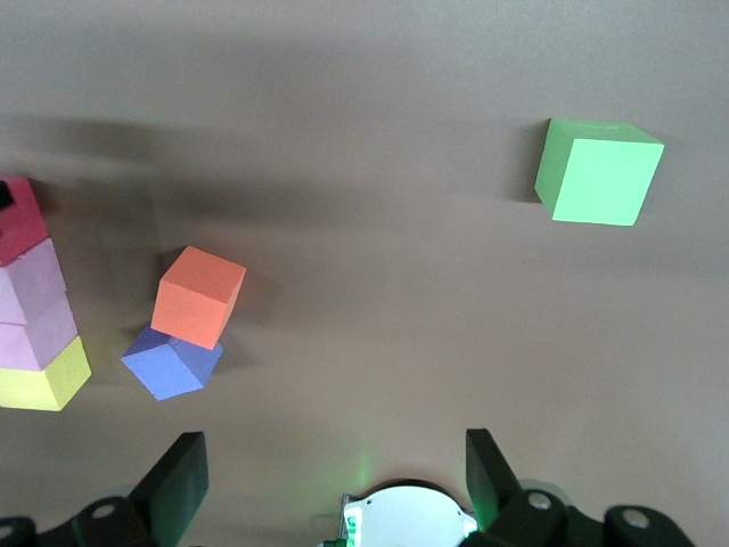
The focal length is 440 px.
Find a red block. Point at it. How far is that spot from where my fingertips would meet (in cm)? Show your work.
Where the fingertips would meet: pixel (338, 435), depth ≈ 16.4 cm
Red block: pixel (19, 222), depth ≈ 39.2 cm
Forward = object depth - fingertip depth = 39.2 - 16.4 = 22.8 cm
Right of the fingertips ≈ -30.1 cm
Down from the fingertips ≈ -10.7 cm
Straight-line distance = √(forward² + right² + down²) = √(22.8² + (-30.1)² + (-10.7)²) = 39.2 cm
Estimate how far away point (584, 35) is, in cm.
31.1
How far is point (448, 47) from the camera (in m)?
0.321
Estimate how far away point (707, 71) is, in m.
0.317
